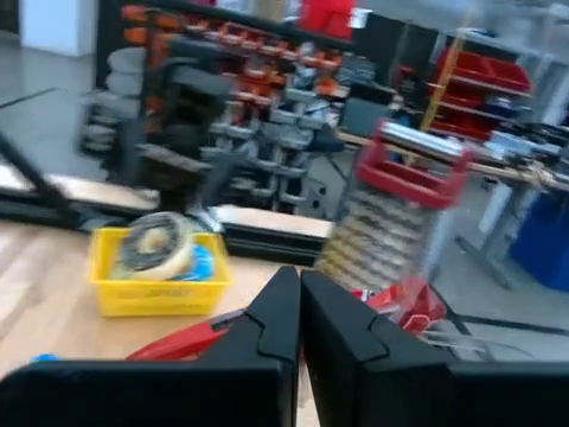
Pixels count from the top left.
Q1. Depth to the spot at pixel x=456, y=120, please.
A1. 3432 millimeters

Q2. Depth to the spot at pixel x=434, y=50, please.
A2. 3791 millimeters

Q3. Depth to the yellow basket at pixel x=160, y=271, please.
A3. 398 millimeters

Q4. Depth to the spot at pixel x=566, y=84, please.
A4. 4032 millimeters

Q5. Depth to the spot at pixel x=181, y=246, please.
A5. 409 millimeters

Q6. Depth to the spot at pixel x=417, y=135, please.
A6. 447 millimeters

